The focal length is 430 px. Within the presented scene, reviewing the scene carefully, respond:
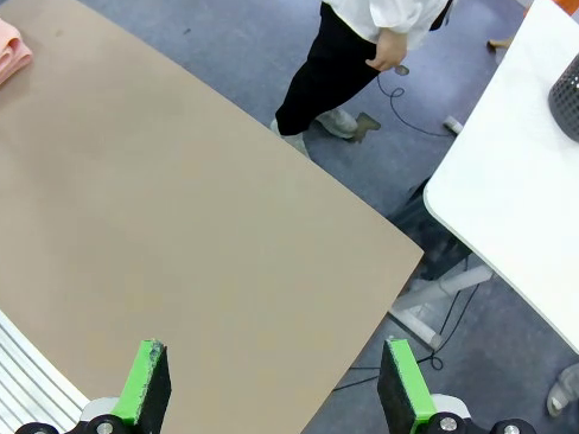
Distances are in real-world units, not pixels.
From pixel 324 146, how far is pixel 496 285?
3.337 feet

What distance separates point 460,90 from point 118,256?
2096mm

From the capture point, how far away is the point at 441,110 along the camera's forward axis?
6.923ft

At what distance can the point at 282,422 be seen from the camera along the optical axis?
2.167 feet

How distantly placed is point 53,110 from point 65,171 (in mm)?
152

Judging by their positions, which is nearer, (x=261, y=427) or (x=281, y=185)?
(x=261, y=427)

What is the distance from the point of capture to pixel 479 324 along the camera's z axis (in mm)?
1739

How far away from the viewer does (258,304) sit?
0.722 metres

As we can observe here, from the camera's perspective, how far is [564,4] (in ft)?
6.213

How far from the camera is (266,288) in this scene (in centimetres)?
73.4

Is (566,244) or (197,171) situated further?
(566,244)

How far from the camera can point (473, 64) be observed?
2.298m

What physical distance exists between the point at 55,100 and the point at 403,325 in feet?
4.924

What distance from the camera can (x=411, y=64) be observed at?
85.65 inches

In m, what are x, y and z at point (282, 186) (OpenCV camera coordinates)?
(-0.012, -0.057, 0.806)

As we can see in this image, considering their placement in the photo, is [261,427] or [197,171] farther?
[197,171]

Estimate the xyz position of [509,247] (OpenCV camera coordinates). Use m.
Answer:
(0.490, 0.060, 0.866)
